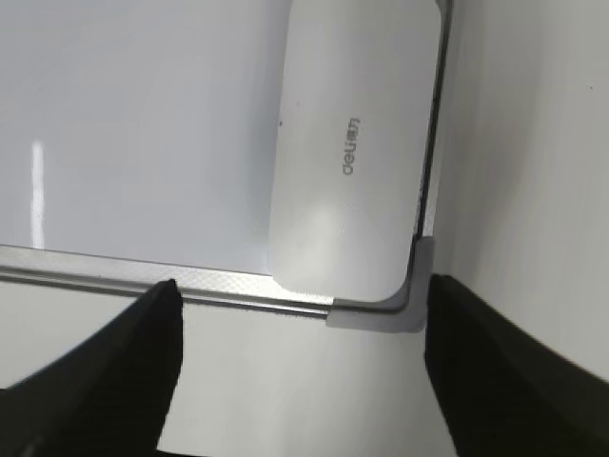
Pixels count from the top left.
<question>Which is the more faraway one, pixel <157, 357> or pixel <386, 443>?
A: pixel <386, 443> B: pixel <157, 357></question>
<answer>A: pixel <386, 443></answer>
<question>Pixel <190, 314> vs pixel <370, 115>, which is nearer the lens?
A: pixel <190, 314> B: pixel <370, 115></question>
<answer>B: pixel <370, 115></answer>
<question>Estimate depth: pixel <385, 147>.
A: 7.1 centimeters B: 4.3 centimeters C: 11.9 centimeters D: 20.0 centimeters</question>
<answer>D: 20.0 centimeters</answer>
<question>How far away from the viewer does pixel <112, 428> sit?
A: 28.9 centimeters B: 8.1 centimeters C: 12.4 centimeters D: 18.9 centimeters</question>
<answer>B: 8.1 centimeters</answer>
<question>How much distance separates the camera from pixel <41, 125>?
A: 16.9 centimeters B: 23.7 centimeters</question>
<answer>B: 23.7 centimeters</answer>
